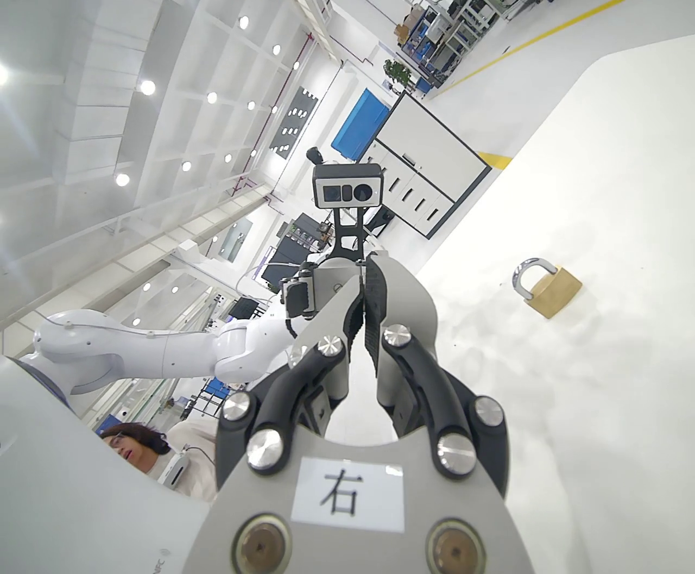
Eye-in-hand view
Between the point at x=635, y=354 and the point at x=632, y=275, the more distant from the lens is the point at x=632, y=275.
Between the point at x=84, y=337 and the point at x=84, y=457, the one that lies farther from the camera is the point at x=84, y=337.
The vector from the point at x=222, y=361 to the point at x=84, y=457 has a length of 226 mm.
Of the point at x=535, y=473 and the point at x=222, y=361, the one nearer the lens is the point at x=535, y=473.
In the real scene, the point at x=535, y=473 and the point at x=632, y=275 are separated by 178 mm, point to point.
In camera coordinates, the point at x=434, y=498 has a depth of 56 mm.
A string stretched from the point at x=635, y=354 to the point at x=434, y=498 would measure 218 mm.
